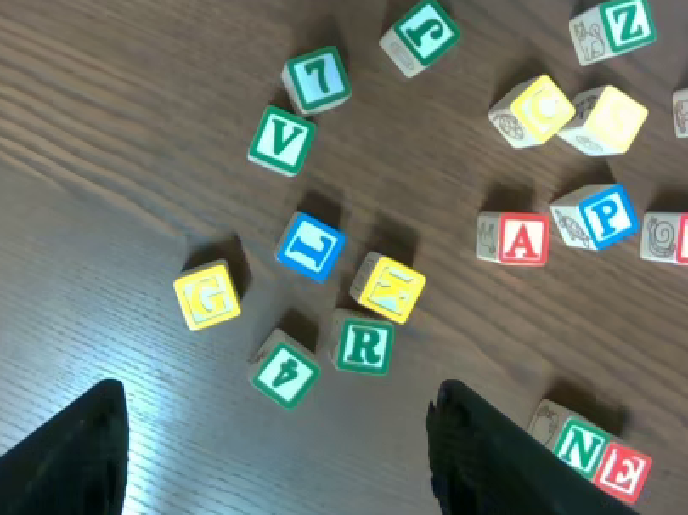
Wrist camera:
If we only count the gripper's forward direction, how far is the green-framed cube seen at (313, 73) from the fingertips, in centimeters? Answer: approximately 23.9 centimeters
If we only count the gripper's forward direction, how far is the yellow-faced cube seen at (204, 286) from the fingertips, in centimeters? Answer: approximately 18.6 centimeters
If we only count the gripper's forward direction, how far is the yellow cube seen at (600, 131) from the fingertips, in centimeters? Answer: approximately 23.6 centimeters
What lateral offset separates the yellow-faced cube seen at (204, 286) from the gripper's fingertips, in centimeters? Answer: 3.8 centimeters to the left
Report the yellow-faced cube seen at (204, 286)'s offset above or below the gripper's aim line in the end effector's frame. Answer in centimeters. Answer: 9.7 centimeters down
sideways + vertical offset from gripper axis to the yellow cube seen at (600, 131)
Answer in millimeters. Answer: 189 millimeters to the right, 23 millimeters down
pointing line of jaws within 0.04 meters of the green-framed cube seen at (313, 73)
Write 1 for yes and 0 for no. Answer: 1
